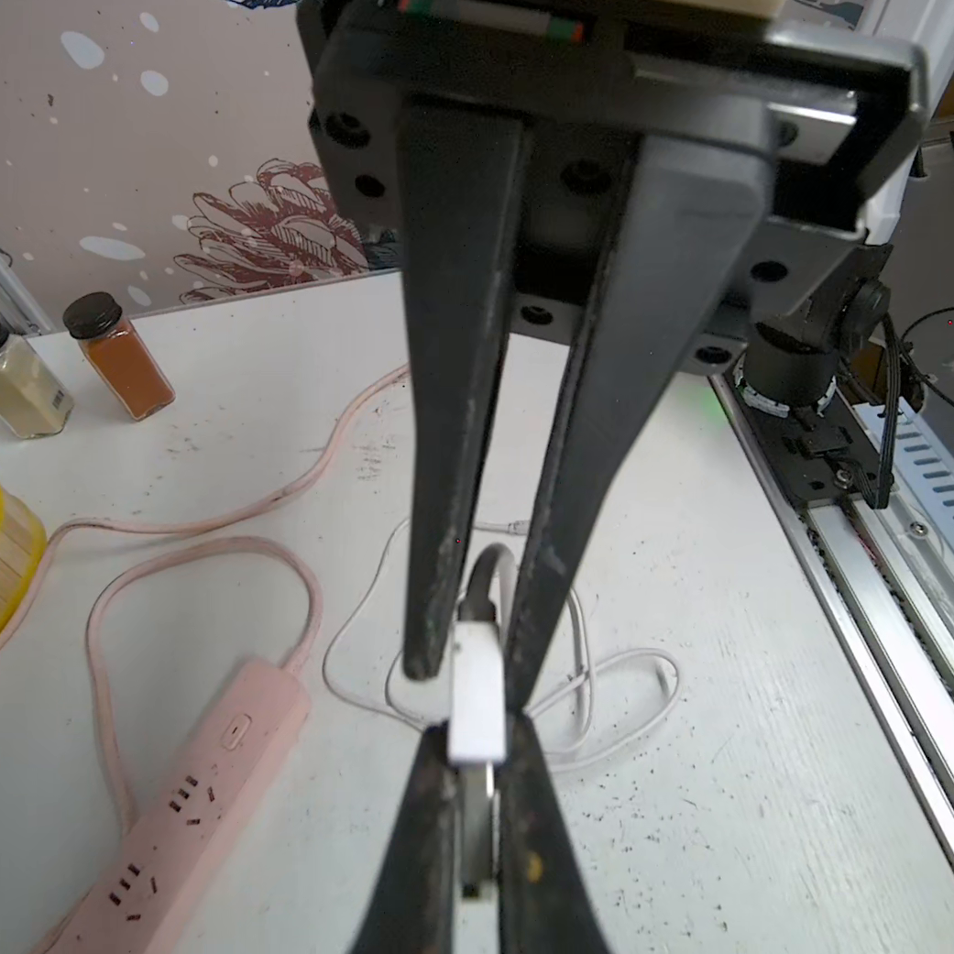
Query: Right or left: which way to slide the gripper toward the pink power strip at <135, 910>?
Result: left
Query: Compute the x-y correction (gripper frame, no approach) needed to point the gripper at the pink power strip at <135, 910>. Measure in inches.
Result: left by 6.4 / down by 10.4
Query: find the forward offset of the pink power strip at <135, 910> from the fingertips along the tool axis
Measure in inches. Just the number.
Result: 4.1
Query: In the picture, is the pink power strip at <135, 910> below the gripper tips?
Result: yes
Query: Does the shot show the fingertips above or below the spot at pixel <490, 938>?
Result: above
